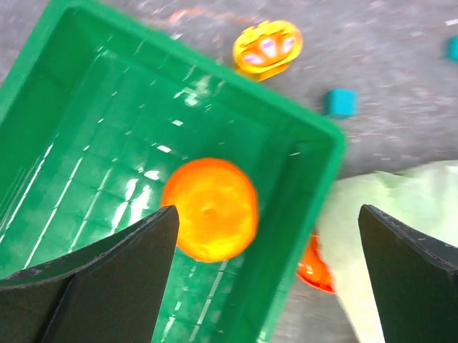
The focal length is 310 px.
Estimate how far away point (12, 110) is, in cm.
21.2
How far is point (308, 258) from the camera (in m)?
0.307
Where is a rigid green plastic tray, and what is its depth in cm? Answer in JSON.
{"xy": [117, 106], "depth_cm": 28.1}
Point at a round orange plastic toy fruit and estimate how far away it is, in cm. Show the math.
Pixel: (210, 193)
Opposite edges: (194, 161), (231, 256)
Span in the image = sqrt((231 - 194)^2 + (256 - 161)^2) = 102 px
Physical span ≈ 8.1 cm
Depth = focal length * physical span / span in the image = 310 * 8.1 / 102 = 24.6 cm
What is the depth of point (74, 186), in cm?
27.1
